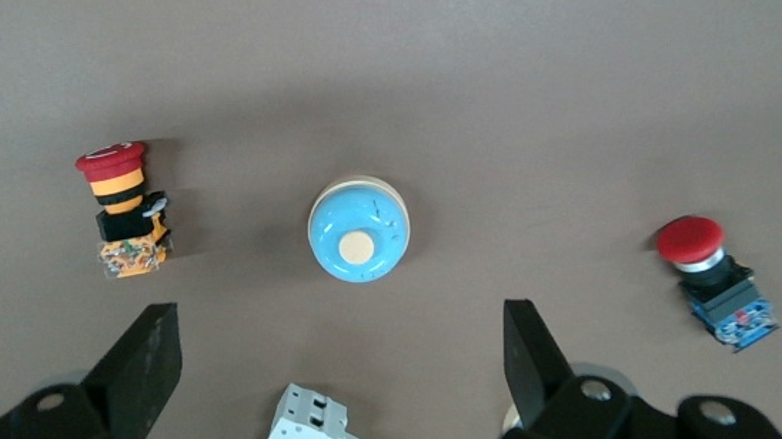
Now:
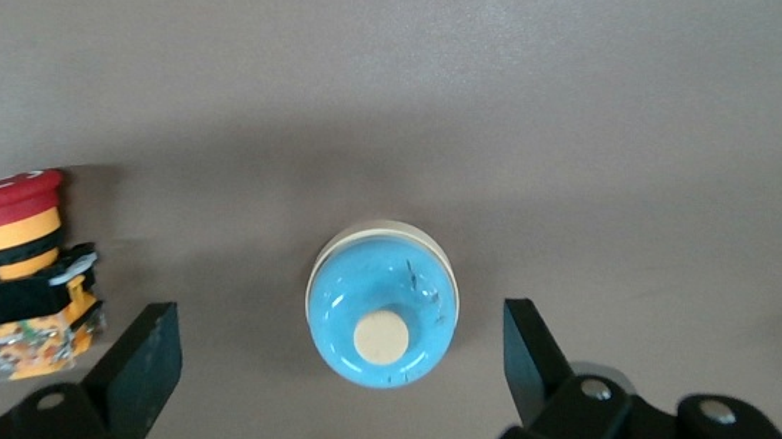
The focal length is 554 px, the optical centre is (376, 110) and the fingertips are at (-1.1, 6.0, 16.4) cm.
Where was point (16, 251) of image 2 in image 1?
[118, 195]
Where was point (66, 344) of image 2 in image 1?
[153, 255]
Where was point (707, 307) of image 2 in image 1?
[575, 233]
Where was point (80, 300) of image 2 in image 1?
[158, 228]
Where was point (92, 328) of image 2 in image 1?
[165, 247]
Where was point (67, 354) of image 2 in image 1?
[154, 261]
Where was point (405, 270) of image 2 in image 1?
[372, 206]
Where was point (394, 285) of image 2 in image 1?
[365, 216]
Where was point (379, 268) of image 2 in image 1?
[355, 206]
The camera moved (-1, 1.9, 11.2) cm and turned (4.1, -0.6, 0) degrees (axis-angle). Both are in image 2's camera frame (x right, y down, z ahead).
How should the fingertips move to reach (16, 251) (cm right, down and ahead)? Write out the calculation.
Match in image 1: (118, 195)
Lens distortion: small
With the camera's turn undone = (118, 195) rotated by (-4.1, 0.6, 0) degrees = (122, 236)
Shift in x = 122 - 16 = 106 px
Pixels from centre = 122 - 376 = -254 px
Depth = (focal length * move right - pixels from centre * move ahead) / shift = (554 * (-1) - (-254) * 11.2) / 106 = (-554 - (-2844.8)) / 106 = 2290.8 / 106 = 21.6 cm
Right of the camera ≈ -14.2 cm
Down from the camera ≈ 5.6 cm
From the fingertips = (right, down, depth) - fingertips = (-14.2, 5.6, 21.6) - (-1.1, 6.0, 16.4) = (-13.1, -0.4, 5.2) cm
Would the fingertips close on that exact spot? no
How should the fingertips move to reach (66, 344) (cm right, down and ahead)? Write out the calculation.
Match in image 1: (153, 255)
Lens distortion: small
With the camera's turn undone = (153, 255) rotated by (-4.1, 0.6, 0) degrees = (155, 298)
Shift in x = 155 - 66 = 89 px
Pixels from centre = 155 - 376 = -221 px
Depth = (focal length * move right - pixels from centre * move ahead) / shift = (554 * (-1) - (-221) * 11.2) / 89 = (-554 - (-2475.2)) / 89 = 1921.2 / 89 = 21.6 cm
Right of the camera ≈ -12.2 cm
Down from the camera ≈ 9.3 cm
From the fingertips = (right, down, depth) - fingertips = (-12.2, 9.3, 21.6) - (-1.1, 6.0, 16.4) = (-11.1, 3.3, 5.2) cm
Would the fingertips close on that exact spot? no
